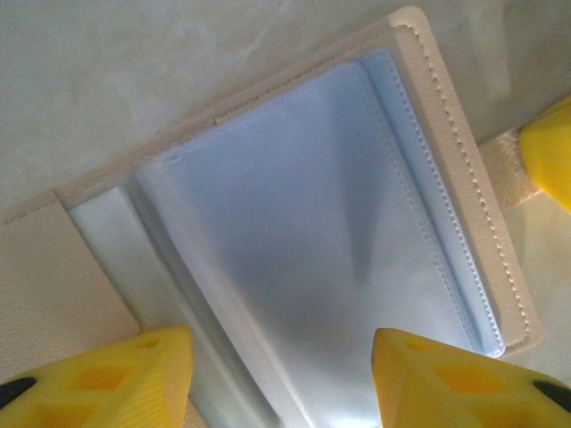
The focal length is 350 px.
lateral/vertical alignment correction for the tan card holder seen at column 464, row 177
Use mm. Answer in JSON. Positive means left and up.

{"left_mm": -53, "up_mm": 37}

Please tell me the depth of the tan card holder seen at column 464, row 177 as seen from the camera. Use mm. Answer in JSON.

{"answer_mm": 102}

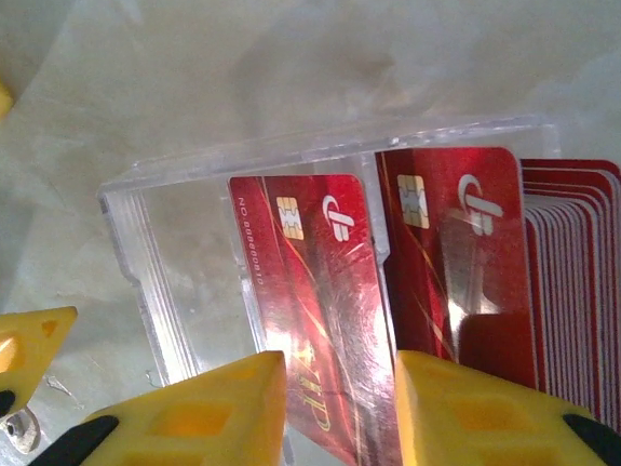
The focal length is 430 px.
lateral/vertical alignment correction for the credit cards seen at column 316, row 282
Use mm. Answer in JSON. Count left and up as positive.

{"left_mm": 6, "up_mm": 12}

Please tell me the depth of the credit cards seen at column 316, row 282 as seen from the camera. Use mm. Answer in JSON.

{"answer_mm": 103}

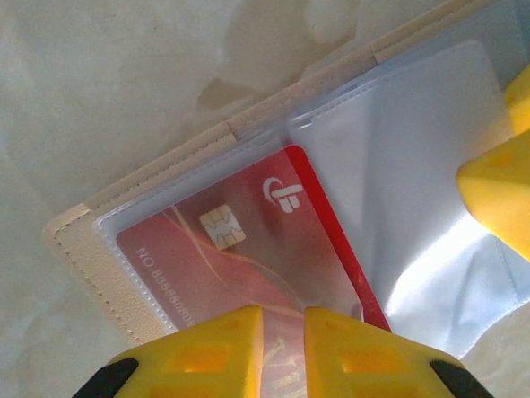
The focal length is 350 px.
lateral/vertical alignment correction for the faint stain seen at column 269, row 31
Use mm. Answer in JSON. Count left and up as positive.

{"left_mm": 4, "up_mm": 70}

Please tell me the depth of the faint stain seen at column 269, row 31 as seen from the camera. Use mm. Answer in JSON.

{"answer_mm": 93}

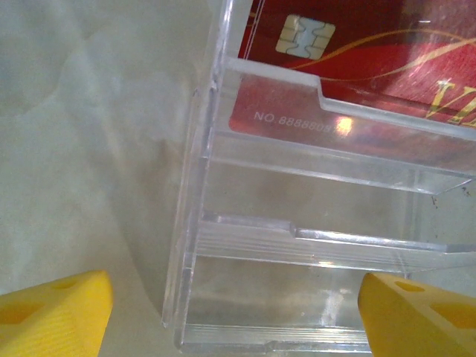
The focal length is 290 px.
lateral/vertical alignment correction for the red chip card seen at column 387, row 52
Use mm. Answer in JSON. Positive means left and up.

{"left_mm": -34, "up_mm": 69}

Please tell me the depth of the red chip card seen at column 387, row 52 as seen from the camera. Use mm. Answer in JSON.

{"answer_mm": 65}

